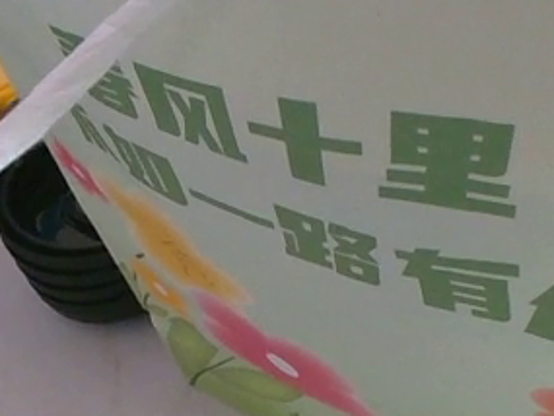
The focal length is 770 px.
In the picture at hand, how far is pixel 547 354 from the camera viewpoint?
145 millimetres

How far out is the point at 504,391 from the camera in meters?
0.165

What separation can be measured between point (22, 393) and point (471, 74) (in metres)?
0.303

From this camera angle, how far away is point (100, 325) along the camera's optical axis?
1.205 ft

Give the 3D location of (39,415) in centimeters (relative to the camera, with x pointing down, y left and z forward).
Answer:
(9.4, 10.7, 33.9)

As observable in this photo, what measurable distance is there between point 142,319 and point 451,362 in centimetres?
22.5

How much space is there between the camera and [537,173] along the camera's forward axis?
4.26 inches

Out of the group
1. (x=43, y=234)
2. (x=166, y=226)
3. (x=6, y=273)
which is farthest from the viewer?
(x=6, y=273)

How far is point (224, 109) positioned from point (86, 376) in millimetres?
245

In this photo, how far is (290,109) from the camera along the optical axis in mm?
127

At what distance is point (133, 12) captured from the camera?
0.129 m

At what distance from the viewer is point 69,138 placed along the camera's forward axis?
0.198 m

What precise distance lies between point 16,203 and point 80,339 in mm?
72

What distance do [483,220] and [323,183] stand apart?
0.097 feet

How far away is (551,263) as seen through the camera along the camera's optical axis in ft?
0.400

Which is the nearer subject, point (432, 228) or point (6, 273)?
point (432, 228)

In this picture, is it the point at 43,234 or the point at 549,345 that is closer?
the point at 549,345

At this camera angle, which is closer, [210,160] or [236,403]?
[210,160]

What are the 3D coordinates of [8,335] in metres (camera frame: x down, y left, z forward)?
(0.063, 0.133, 0.374)

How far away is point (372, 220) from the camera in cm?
13.8

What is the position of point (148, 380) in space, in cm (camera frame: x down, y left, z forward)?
(7.8, 5.8, 34.2)

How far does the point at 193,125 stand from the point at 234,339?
110mm

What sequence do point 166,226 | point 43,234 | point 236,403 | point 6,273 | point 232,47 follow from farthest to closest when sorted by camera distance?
1. point 6,273
2. point 43,234
3. point 236,403
4. point 166,226
5. point 232,47
